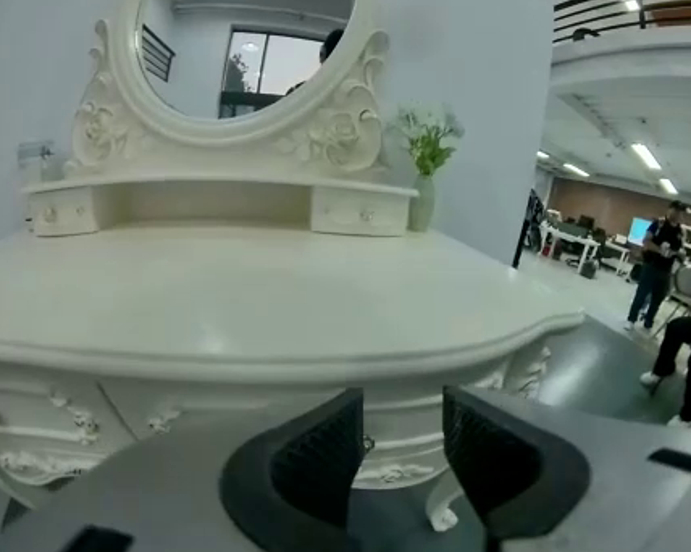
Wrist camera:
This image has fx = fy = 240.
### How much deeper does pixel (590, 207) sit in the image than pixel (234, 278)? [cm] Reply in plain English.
Looks like 302.8 cm.

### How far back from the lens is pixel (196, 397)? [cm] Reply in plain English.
Roughly 13.6 cm from the viewpoint.

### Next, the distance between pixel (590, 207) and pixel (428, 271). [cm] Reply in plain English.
They're about 585.3 cm apart.

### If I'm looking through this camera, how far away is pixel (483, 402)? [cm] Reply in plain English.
7.2 cm from the camera.

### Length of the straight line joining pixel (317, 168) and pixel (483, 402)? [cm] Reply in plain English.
I'd say 47.9 cm.

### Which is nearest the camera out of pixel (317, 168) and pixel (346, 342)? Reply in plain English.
Should be pixel (346, 342).

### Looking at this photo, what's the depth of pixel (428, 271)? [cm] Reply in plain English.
About 29.0 cm from the camera.

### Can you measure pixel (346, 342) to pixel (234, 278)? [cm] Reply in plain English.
roughly 14.2 cm

